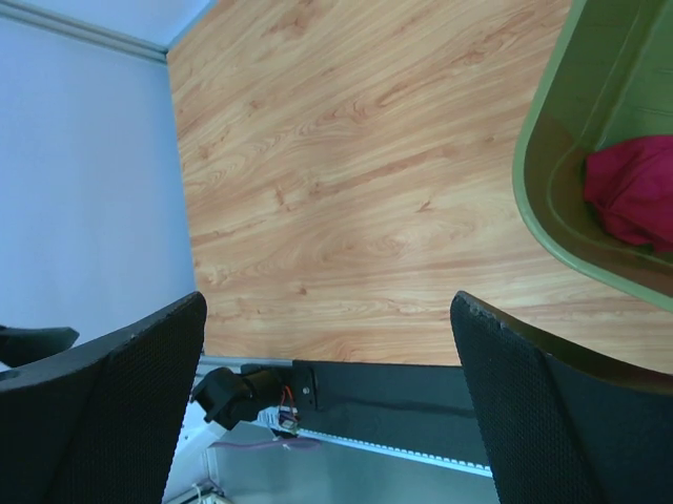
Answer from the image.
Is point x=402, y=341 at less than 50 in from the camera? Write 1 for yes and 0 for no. 1
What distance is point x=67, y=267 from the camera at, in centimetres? roughly 78.9 cm
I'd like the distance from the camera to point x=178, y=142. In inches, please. roughly 36.8 in
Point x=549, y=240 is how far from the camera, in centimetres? roughly 27.3 cm
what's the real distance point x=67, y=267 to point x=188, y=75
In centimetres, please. roughly 47.5 cm
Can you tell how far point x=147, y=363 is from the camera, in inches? roughly 4.1 in
